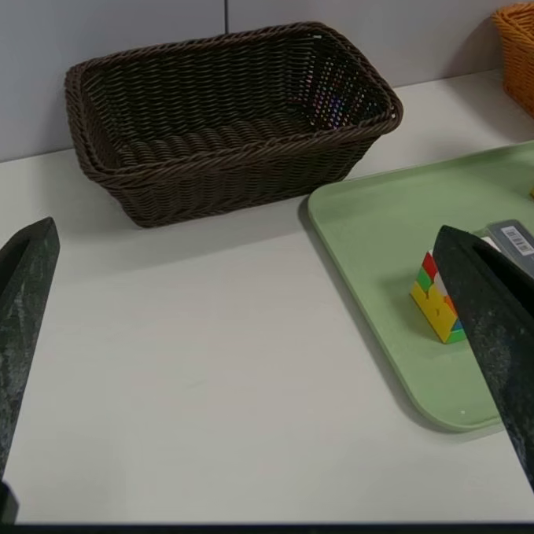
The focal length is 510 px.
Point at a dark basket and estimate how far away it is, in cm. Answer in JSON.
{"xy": [233, 119], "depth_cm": 59.9}
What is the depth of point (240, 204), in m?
0.514
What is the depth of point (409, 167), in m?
0.532
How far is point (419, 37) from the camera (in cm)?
61.4
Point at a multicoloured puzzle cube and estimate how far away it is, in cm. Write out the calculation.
Location: (429, 292)
Endpoints: (419, 271), (450, 342)
Size in pixels = √((450 - 419)² + (342 - 271)²) = 77 px
Actual size ≈ 6.1 cm
Distance = focal length × actual size / size in pixels = 510 × 6.1 / 77 = 40.4 cm
